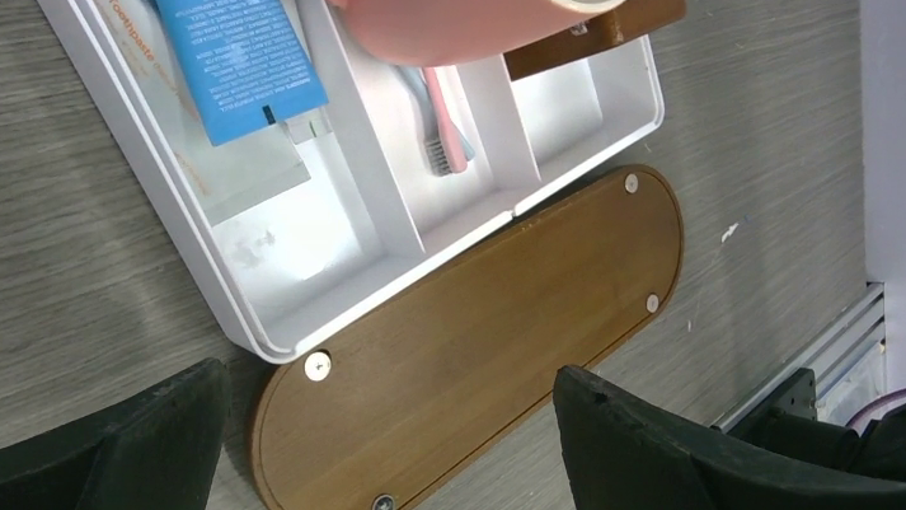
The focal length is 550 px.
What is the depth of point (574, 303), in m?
0.309
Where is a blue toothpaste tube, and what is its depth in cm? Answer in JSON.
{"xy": [243, 60], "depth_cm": 17.9}
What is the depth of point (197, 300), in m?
0.224
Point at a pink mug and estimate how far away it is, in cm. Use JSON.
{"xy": [419, 31], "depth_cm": 19.6}
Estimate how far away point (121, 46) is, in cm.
17.2
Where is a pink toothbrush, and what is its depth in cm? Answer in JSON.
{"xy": [449, 148], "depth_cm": 26.2}
